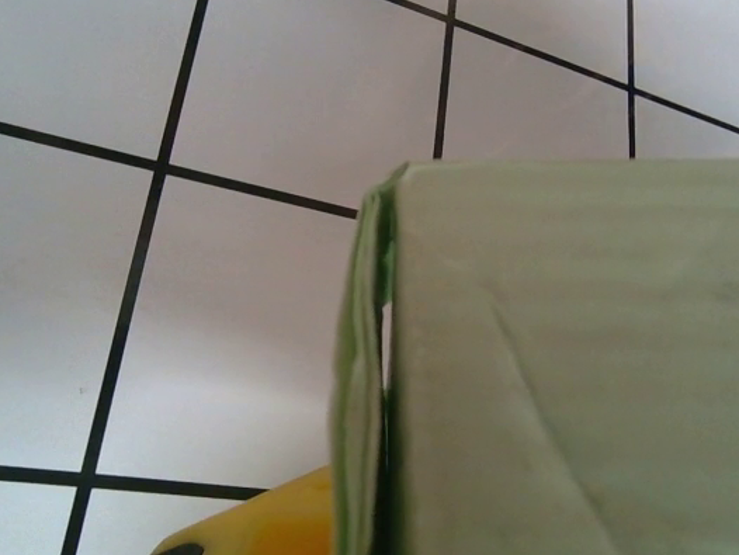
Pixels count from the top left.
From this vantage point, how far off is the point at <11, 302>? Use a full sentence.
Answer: From the lens, the point at <11, 302> is about 0.164 m away.
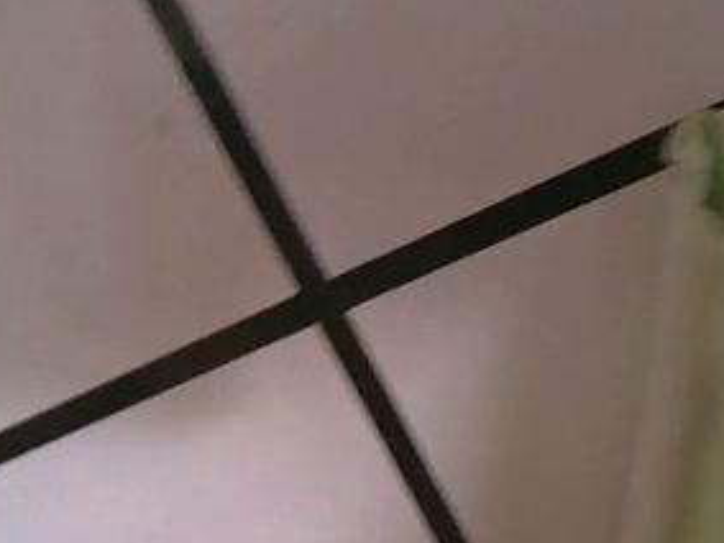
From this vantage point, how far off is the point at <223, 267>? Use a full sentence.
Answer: From the lens, the point at <223, 267> is about 0.117 m away.
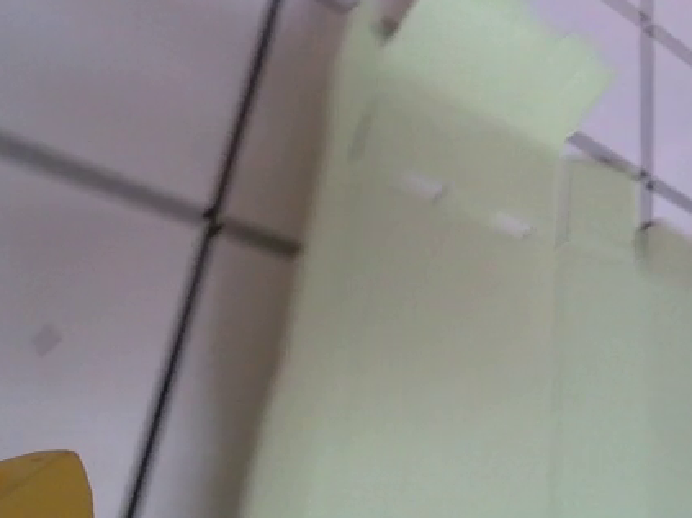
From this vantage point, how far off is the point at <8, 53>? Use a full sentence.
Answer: From the lens, the point at <8, 53> is about 0.177 m away.
